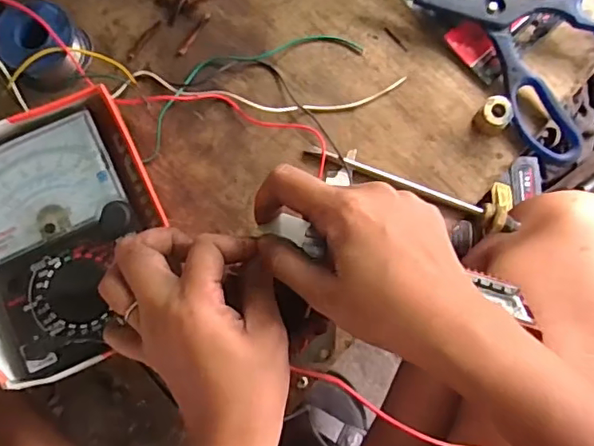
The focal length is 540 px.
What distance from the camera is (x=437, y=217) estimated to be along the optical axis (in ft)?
0.994

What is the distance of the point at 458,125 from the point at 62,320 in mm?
299

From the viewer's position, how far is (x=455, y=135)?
0.392 meters

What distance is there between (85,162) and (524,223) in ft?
1.048

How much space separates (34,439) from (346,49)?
386mm

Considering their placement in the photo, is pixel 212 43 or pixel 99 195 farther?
pixel 212 43

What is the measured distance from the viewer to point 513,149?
1.276ft

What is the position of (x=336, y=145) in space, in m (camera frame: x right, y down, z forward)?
(0.028, -0.056, 0.388)

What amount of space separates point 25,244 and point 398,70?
0.283 metres

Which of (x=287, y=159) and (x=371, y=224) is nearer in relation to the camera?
(x=371, y=224)

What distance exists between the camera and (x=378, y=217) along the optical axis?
0.273 meters

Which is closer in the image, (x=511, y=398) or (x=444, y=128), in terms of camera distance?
(x=511, y=398)

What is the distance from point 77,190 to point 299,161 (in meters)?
0.150

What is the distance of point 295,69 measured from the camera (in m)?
0.400

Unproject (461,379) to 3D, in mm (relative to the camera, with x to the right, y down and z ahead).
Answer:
(78, 74, 254)

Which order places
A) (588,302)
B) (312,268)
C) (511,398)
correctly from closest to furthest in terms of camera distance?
1. (511,398)
2. (312,268)
3. (588,302)

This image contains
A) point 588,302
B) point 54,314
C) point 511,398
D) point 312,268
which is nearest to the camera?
point 511,398

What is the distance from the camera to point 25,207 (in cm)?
35.1

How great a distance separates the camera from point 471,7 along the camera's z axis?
0.388 metres

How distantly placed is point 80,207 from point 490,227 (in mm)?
273

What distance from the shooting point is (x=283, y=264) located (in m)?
0.285

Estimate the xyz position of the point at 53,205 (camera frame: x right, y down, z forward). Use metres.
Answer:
(-0.155, -0.012, 0.350)

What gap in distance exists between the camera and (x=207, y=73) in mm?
398
